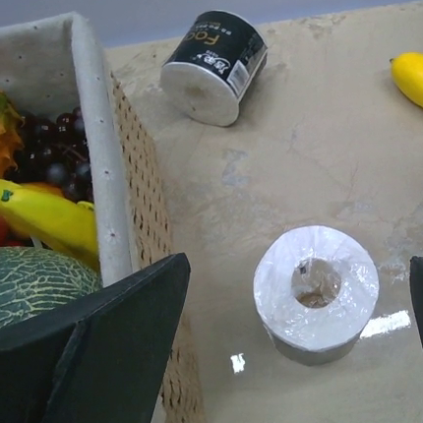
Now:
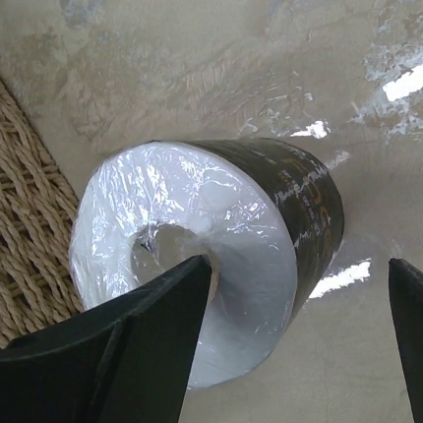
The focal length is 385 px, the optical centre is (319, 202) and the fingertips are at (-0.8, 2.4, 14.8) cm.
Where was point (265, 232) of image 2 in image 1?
[369, 269]
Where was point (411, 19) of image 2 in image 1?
[409, 229]
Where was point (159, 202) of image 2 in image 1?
[320, 247]
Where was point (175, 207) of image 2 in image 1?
[328, 248]
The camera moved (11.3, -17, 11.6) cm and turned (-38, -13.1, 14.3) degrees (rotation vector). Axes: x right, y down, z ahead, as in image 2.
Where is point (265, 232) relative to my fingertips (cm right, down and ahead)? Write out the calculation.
Match in image 1: (369, 269)
Lens distortion: small
Corrected for the turn = (369, 269) rotated by (38, 13.1, -14.3) degrees = (460, -39)
Shift in y = -39 - 232 = -271 px
Pixels from centre = -39 - 202 = -241 px
Depth = (focal length × move down - pixels from centre × move ahead) / shift = (385 × (-17) - (-241) × 11.6) / (-271) = (-6545 - (-2795.6)) / (-271) = -3749.4 / (-271) = 13.8 cm
Right of the camera = (x - centre x) × depth / focal length = (265 - 319) × 13.8 / 385 = -1.9 cm
Down from the camera = (y - centre y) × depth / focal length = (232 - 202) × 13.8 / 385 = 1.1 cm
From the fingertips = (right, down, depth) - fingertips = (-1.9, 1.1, 13.8) - (-0.8, 2.4, 14.8) = (-1.1, -1.3, -1.0) cm
If I closed now, would that point be between the fingertips? maybe
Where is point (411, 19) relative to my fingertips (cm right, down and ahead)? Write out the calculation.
Match in image 1: (409, 229)
Lens distortion: small
Corrected for the turn = (409, 229) rotated by (38, 13.1, -14.3) degrees = (512, -118)
Shift in y = -118 - 19 = -137 px
Pixels from centre = -118 - 202 = -320 px
Depth = (focal length × move down - pixels from centre × move ahead) / shift = (385 × (-17) - (-320) × 11.6) / (-137) = (-6545 - (-3712)) / (-137) = -2833 / (-137) = 20.7 cm
Right of the camera ≈ 5.0 cm
Down from the camera ≈ -10.0 cm
From the fingertips = (right, down, depth) - fingertips = (5.0, -10.0, 20.7) - (-0.8, 2.4, 14.8) = (5.8, -12.4, 5.9) cm
If I closed now, would that point be between the fingertips? no
